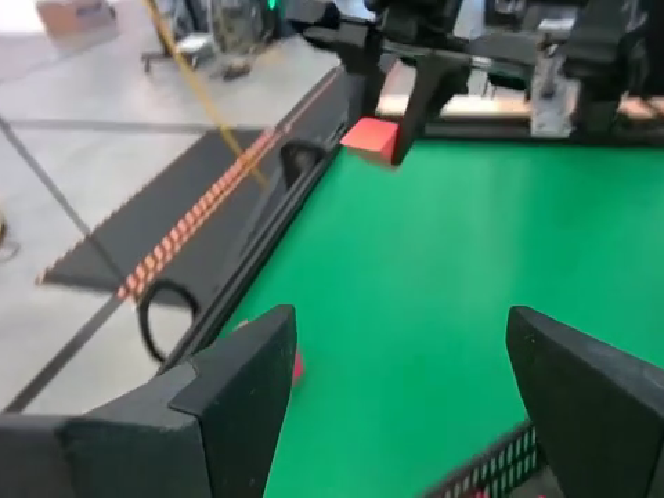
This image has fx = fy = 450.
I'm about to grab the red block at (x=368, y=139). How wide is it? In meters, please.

0.038 meters

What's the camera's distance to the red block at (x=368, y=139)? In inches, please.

13.0 inches

